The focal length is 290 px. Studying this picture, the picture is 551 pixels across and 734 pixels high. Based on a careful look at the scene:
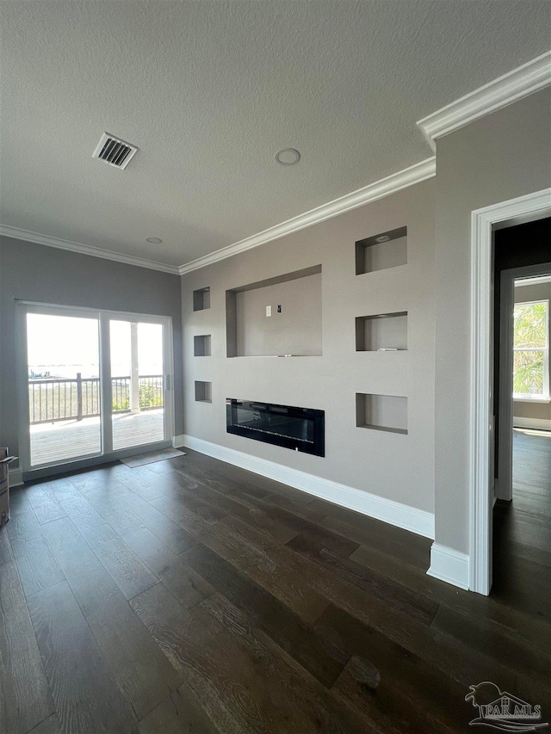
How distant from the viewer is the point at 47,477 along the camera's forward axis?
3.65 m

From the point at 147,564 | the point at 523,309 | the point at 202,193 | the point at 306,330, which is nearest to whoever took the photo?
the point at 147,564

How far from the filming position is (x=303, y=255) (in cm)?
317

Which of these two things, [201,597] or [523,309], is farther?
[523,309]

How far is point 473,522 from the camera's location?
1.76 metres

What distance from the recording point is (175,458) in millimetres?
4340

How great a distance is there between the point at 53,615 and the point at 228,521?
1.25 meters

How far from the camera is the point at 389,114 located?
1.79m

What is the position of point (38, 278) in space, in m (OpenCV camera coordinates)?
(-2.94, -1.10, 3.61)

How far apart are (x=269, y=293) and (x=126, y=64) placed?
2.54m

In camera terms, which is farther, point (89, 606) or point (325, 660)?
point (89, 606)

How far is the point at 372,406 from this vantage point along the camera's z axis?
9.27 ft

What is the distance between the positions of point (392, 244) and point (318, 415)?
1802 millimetres

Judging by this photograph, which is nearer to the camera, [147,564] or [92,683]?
[92,683]

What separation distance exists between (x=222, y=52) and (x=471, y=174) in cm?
152

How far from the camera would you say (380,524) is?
252 cm

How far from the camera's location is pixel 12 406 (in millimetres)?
3420

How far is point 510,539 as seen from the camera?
7.49 ft

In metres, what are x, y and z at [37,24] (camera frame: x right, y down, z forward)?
(-1.06, -1.52, 1.29)

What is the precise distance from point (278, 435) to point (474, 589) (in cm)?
215

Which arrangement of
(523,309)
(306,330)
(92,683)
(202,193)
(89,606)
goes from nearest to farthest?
(92,683) → (89,606) → (202,193) → (306,330) → (523,309)

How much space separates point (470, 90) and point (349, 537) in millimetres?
3042

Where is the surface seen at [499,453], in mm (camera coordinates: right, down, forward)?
(2258, 867, 2930)
